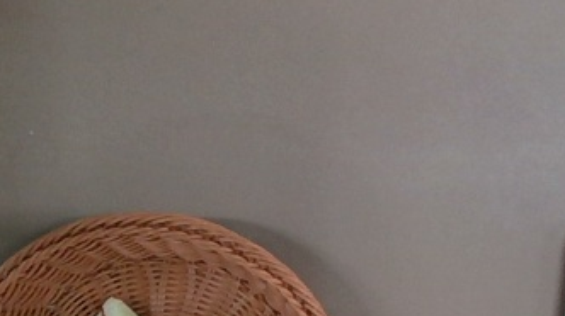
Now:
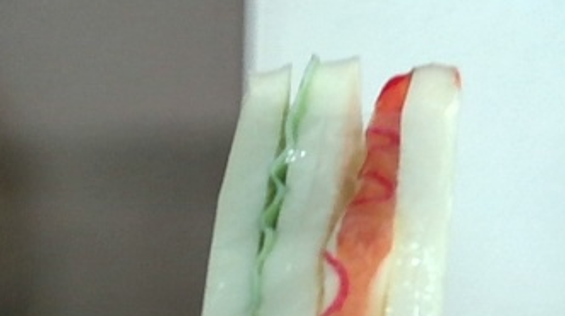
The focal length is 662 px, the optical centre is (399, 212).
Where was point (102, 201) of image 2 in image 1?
out of view
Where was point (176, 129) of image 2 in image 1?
out of view
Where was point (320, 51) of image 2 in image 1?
out of view
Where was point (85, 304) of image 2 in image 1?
out of view
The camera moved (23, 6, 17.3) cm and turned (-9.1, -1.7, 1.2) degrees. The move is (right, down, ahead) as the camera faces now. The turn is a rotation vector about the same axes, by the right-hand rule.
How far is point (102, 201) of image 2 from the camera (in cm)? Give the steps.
In image 1: out of view, so can't triangulate
Depth ≈ 37.4 cm
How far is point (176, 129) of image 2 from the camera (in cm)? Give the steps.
In image 1: out of view, so can't triangulate
Depth ≈ 36.6 cm
